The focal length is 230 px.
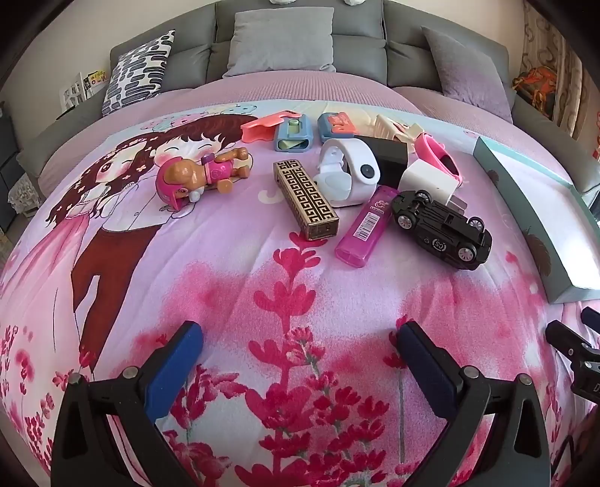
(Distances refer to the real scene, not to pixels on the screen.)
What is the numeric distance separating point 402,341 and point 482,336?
5.6 centimetres

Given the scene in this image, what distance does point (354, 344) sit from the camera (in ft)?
0.327

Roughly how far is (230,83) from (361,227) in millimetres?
668

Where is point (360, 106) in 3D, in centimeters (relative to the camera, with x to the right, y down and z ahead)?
(10.3, -25.4, 31.5)

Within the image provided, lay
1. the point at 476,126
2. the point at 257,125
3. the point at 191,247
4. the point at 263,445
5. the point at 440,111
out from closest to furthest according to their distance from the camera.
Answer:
the point at 263,445, the point at 191,247, the point at 257,125, the point at 476,126, the point at 440,111

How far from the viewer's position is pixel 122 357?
8.9cm

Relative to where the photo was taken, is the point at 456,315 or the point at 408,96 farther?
the point at 408,96

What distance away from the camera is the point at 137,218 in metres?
0.156

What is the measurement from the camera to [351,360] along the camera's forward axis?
0.095m

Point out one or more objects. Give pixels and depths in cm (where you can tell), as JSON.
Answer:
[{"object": "white watch", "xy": [349, 174]}, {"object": "upturned black toy car", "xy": [443, 229], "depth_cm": 12.1}, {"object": "pink lighter", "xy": [366, 227], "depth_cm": 13.3}, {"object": "toy dog", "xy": [204, 176], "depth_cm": 15.6}, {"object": "patterned cushion", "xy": [139, 71]}, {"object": "patterned gold box", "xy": [306, 199], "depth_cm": 14.4}]

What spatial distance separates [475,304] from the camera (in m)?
0.108

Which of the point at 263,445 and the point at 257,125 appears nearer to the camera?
the point at 263,445

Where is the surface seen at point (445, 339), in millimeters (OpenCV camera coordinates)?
(76, 42, 97)

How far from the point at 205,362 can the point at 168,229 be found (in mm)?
101

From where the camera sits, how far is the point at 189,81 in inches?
28.38

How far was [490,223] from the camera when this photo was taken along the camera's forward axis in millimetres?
150

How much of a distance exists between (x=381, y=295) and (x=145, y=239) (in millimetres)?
161

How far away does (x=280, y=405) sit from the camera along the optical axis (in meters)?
0.082
